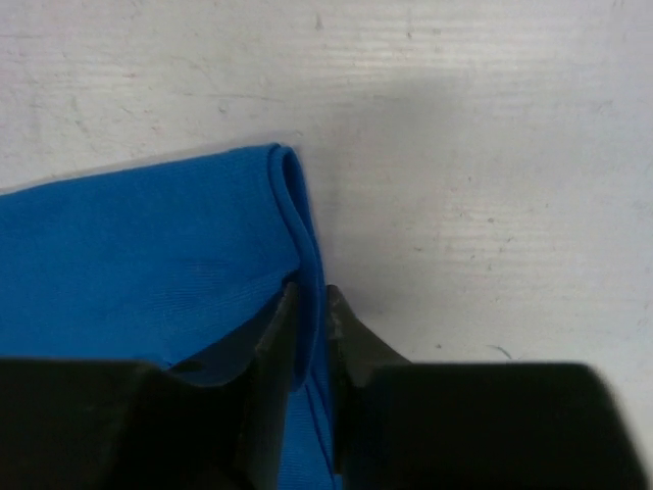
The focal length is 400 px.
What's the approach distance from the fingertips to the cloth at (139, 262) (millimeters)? 27
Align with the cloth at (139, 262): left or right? left
